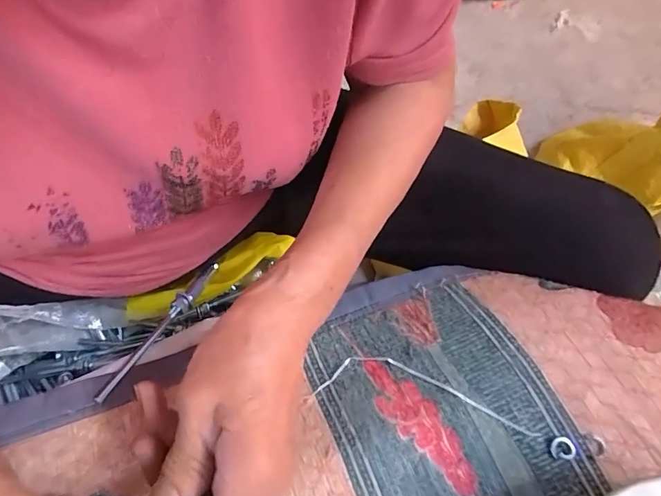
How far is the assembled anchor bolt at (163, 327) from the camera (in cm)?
33.0
